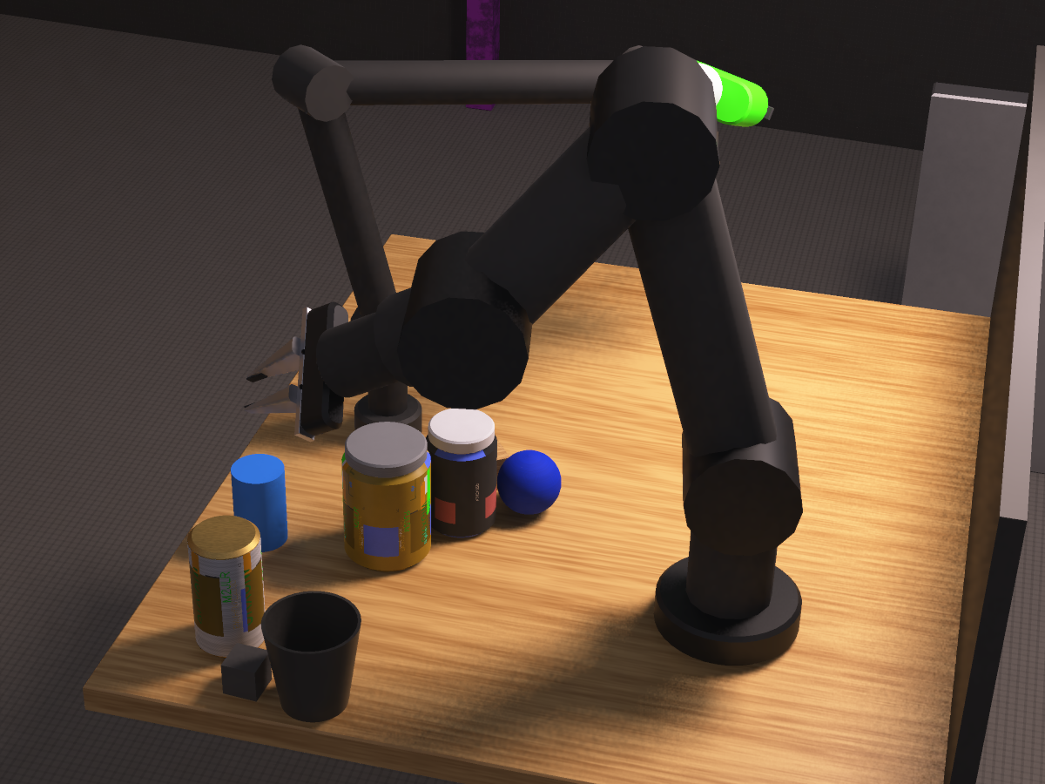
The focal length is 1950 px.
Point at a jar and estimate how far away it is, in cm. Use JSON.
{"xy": [462, 472], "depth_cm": 193.9}
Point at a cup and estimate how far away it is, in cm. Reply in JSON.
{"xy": [312, 673], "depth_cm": 170.7}
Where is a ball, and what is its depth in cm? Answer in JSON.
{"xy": [529, 482], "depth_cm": 198.4}
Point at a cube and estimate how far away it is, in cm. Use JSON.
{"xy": [246, 672], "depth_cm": 175.6}
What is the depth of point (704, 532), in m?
1.759
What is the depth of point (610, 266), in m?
2.488
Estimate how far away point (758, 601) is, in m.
1.828
